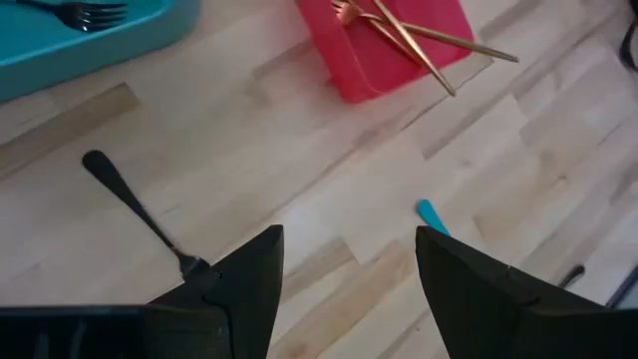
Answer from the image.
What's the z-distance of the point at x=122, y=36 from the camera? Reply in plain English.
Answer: Around 8.4 inches.
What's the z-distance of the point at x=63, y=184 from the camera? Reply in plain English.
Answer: Around 9.9 inches.
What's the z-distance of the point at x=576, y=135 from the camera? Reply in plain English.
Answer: Around 16.9 inches.
